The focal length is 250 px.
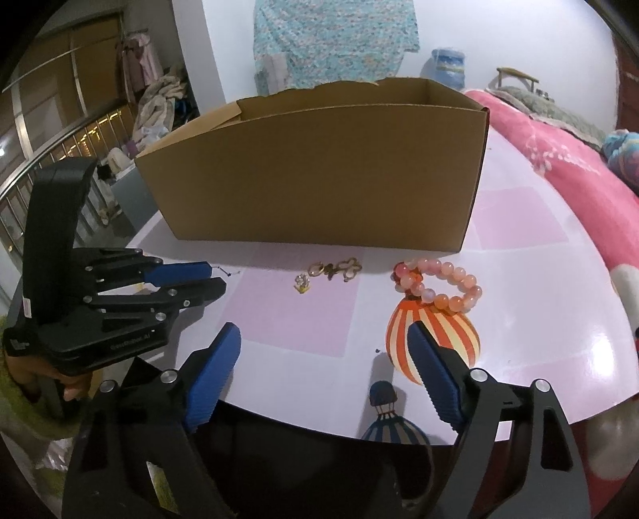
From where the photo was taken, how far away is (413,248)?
18.2cm

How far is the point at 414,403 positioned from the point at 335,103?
34.6 cm

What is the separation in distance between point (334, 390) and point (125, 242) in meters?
1.744

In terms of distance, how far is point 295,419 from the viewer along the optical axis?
0.371ft

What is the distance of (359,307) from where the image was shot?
0.157 meters

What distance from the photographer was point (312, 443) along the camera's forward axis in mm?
103

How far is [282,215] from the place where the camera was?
0.610 feet

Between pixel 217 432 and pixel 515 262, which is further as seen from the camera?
pixel 515 262

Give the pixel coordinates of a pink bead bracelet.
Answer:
[439,284]

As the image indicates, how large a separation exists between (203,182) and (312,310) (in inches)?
5.24

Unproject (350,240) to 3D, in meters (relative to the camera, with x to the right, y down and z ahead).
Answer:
(0.018, -0.018, 0.191)

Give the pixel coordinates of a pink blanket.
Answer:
(559, 168)

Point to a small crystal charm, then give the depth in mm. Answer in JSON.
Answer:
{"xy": [302, 282], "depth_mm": 178}

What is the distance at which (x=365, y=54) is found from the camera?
1.356 m

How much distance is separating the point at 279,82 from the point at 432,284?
1.995 metres

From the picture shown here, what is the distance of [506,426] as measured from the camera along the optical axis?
8.3 centimetres

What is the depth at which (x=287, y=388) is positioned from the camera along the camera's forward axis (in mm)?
126

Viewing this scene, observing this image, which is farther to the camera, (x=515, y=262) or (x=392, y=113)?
(x=515, y=262)

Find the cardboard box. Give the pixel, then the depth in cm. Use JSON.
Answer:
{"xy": [320, 176], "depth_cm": 15.2}

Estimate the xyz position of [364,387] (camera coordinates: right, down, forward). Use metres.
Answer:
(0.021, 0.068, 0.121)

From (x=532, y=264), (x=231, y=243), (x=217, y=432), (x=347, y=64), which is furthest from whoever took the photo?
(x=347, y=64)
